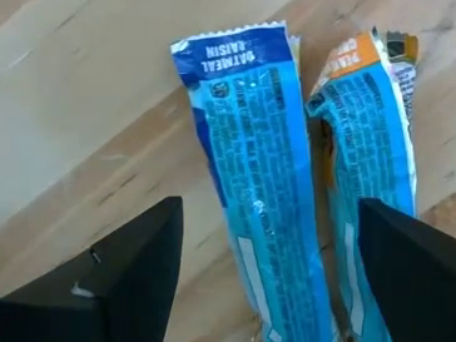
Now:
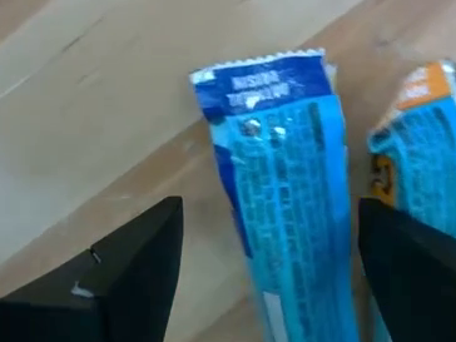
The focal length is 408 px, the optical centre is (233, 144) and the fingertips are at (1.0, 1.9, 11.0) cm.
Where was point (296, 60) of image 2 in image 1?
[261, 31]
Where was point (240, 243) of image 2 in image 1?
[217, 193]
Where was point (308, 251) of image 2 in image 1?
[274, 197]
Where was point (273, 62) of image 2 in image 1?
[241, 33]
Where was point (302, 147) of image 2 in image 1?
[265, 105]
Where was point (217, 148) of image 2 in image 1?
[194, 110]
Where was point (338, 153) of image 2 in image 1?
[296, 111]
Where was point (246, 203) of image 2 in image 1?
[219, 156]
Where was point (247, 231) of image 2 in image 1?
[221, 181]
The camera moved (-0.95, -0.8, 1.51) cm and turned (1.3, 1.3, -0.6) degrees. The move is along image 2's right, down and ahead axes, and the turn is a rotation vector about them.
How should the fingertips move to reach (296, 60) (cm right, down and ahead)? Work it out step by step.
In image 1: (261, 31)
Lens distortion: small
With the camera's turn undone = (261, 31) rotated by (-1.3, -1.3, 0.6) degrees = (253, 41)
Disparity in x = 253 - 296 = -43 px
Pixels from centre = 253 - 233 = 20 px
Depth = (focal length × move right - pixels from centre × move ahead) / disparity = (408 × (-0.95) - 20 × 1.51) / (-43) = (-387.6 - 30.2) / (-43) = -417.8 / (-43) = 9.7 cm
Right of the camera = (x - centre x) × depth / focal length = (296 - 233) × 9.7 / 408 = 1.5 cm
Down from the camera = (y - centre y) × depth / focal length = (60 - 144) × 9.7 / 408 = -2.0 cm
From the fingertips = (right, down, depth) - fingertips = (1.5, -2.0, 9.7) - (1.0, 1.9, 11.0) = (0.5, -3.9, -1.3) cm
Between the fingers? no
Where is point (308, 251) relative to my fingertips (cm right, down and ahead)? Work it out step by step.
In image 1: (274, 197)
Lens distortion: small
With the camera's turn undone = (274, 197) rotated by (-1.3, -1.3, 0.6) degrees = (264, 207)
Disparity in x = 264 - 308 = -44 px
Pixels from centre = 264 - 233 = 31 px
Depth = (focal length × move right - pixels from centre × move ahead) / disparity = (408 × (-0.95) - 31 × 1.51) / (-44) = (-387.6 - 46.81) / (-44) = -434.41 / (-44) = 9.9 cm
Right of the camera = (x - centre x) × depth / focal length = (308 - 233) × 9.9 / 408 = 1.8 cm
Down from the camera = (y - centre y) × depth / focal length = (251 - 144) × 9.9 / 408 = 2.6 cm
From the fingertips = (right, down, depth) - fingertips = (1.8, 2.6, 9.9) - (1.0, 1.9, 11.0) = (0.8, 0.7, -1.1) cm
Between the fingers? yes
